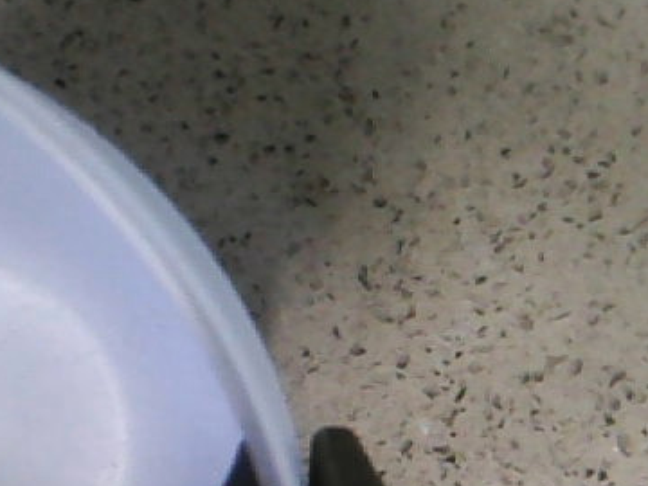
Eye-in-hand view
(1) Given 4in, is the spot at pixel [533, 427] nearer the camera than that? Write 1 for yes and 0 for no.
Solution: 0
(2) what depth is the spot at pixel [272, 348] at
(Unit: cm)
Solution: About 17.2cm from the camera.
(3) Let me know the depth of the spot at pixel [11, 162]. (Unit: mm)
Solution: It's about 123mm away.
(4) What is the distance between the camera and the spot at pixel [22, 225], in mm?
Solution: Roughly 133mm.
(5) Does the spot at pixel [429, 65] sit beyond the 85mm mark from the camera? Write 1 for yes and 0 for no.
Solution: 1
